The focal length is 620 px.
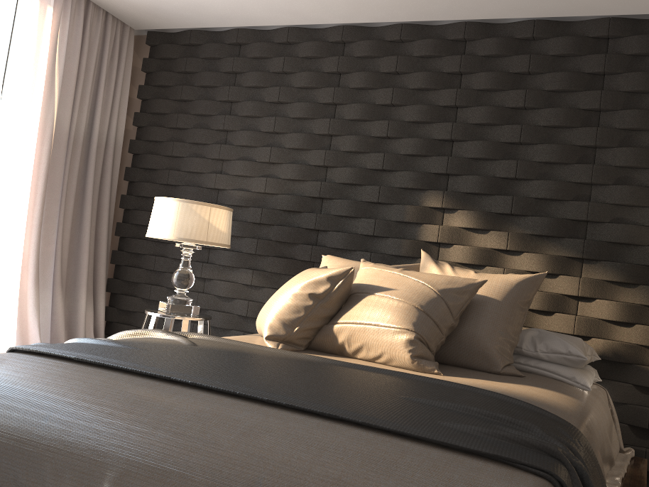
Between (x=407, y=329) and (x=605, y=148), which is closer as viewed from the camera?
(x=407, y=329)

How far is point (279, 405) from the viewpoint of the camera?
1.68 meters

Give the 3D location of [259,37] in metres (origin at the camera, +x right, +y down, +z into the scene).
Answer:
(-0.43, -1.38, 4.26)

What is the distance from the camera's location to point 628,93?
3.09 meters

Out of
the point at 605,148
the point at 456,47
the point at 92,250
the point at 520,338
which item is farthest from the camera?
the point at 92,250

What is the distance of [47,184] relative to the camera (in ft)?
13.7

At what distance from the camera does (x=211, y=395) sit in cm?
173

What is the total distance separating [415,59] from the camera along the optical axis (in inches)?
145

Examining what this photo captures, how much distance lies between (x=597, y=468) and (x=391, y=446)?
2.49 ft

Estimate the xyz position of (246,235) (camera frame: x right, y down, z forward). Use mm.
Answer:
(-498, -53, 4134)

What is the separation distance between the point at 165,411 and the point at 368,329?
102cm

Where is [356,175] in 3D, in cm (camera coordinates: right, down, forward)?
(20, -41, 377)

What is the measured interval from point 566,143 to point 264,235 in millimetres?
1953

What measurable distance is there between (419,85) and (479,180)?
697 millimetres

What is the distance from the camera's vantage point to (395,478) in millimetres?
1329

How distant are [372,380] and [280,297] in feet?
2.68

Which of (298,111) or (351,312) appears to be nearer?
(351,312)

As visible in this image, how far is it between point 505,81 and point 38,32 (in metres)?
2.80

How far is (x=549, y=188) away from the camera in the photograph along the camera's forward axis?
3.21m

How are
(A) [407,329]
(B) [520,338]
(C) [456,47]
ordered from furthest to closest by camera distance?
(C) [456,47], (B) [520,338], (A) [407,329]

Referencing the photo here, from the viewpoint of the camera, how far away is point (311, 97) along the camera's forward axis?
13.2 ft

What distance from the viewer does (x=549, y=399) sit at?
2.22m

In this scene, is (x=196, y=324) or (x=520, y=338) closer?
(x=520, y=338)
